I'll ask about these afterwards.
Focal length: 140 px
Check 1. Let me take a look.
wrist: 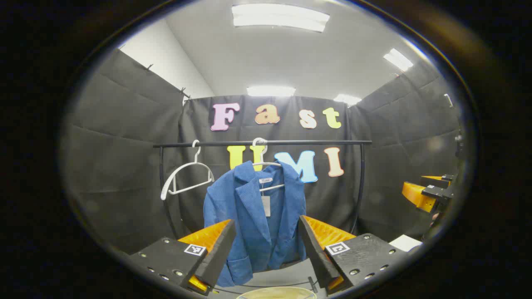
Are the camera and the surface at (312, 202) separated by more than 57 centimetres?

yes

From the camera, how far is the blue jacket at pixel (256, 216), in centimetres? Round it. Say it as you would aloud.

thirty-three centimetres

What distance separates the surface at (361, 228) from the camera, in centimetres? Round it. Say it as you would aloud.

sixty-eight centimetres

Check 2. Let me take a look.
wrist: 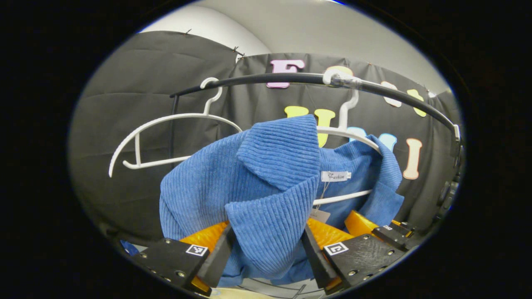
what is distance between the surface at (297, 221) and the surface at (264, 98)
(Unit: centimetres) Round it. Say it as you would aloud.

ninety-eight centimetres

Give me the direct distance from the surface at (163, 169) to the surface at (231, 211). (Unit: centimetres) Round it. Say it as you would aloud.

eighty-seven centimetres

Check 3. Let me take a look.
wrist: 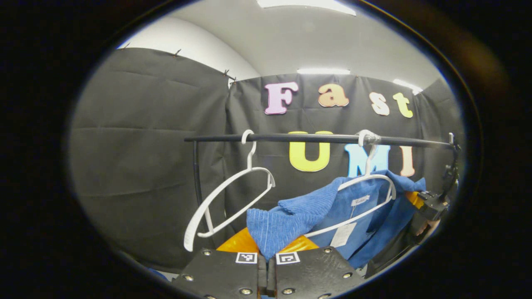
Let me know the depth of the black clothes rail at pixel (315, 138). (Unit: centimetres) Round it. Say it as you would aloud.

twenty-four centimetres

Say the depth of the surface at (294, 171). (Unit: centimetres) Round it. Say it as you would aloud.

eighty-nine centimetres

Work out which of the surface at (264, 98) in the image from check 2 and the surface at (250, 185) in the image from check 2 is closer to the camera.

the surface at (250, 185) in the image from check 2

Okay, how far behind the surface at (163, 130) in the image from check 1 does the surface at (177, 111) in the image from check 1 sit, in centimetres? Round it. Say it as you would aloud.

twenty-one centimetres

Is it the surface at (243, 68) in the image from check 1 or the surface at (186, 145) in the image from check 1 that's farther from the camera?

the surface at (243, 68) in the image from check 1

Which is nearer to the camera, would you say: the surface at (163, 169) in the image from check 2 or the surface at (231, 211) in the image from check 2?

the surface at (231, 211) in the image from check 2

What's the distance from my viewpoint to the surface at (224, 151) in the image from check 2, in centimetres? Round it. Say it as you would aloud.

eleven centimetres

